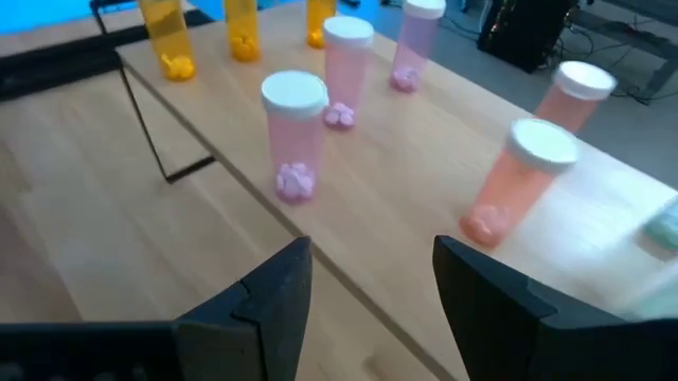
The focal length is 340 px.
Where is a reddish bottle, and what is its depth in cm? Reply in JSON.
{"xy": [585, 84], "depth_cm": 16.6}
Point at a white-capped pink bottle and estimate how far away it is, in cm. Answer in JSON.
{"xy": [346, 31], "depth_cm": 17.6}
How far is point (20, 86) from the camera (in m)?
0.422
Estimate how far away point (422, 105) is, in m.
0.246
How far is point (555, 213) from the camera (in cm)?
19.1
